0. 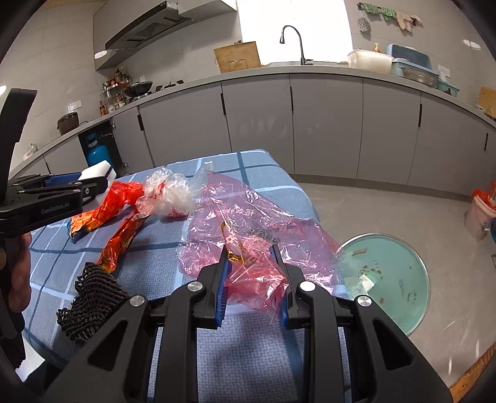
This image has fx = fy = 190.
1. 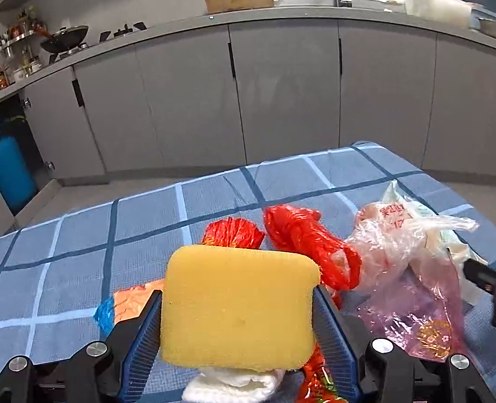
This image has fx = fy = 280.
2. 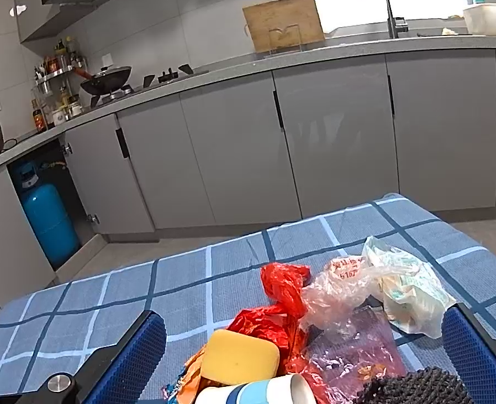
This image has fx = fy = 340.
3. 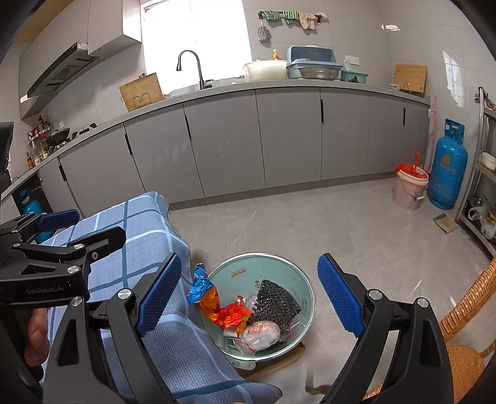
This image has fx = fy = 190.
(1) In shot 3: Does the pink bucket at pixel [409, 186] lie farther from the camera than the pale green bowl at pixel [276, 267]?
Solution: yes
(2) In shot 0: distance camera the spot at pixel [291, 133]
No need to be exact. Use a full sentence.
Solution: The camera's distance to the spot at pixel [291, 133] comes out to 1.10 m.
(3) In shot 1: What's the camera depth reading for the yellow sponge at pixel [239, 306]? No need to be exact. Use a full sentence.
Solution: By my estimate, the yellow sponge at pixel [239, 306] is 0.11 m from the camera.
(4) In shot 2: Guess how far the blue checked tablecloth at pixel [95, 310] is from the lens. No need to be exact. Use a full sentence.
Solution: The range from the camera to the blue checked tablecloth at pixel [95, 310] is 0.53 m.
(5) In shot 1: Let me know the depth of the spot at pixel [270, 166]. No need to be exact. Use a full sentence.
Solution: The camera sees the spot at pixel [270, 166] at a depth of 0.45 m.
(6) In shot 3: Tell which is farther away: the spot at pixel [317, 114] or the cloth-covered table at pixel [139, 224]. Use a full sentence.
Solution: Of the spot at pixel [317, 114] and the cloth-covered table at pixel [139, 224], the camera is farther from the spot at pixel [317, 114].
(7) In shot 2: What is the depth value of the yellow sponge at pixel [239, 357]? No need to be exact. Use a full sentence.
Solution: Relative to the camera, the yellow sponge at pixel [239, 357] sits at a depth of 0.29 m.
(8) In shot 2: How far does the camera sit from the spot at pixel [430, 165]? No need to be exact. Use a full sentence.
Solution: Looking through the camera, the spot at pixel [430, 165] is about 1.19 m away.
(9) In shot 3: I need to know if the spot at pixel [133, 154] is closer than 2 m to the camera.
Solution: yes
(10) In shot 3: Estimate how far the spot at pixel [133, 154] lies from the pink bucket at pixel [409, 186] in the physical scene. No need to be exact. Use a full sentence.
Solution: Taking depth into account, the pink bucket at pixel [409, 186] and the spot at pixel [133, 154] are 1.83 m apart.
